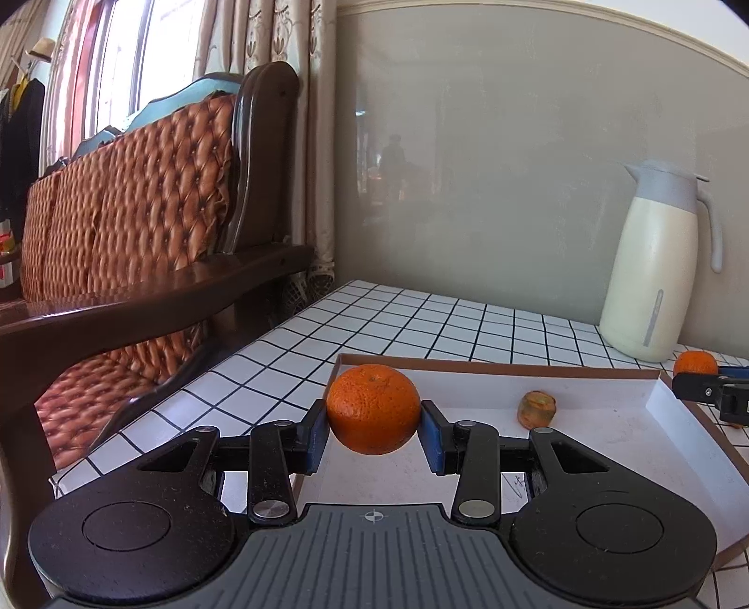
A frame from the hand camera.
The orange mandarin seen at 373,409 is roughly 4 cm across.
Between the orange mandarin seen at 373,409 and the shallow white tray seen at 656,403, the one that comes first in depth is the orange mandarin.
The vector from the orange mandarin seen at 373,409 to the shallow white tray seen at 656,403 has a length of 32 cm.
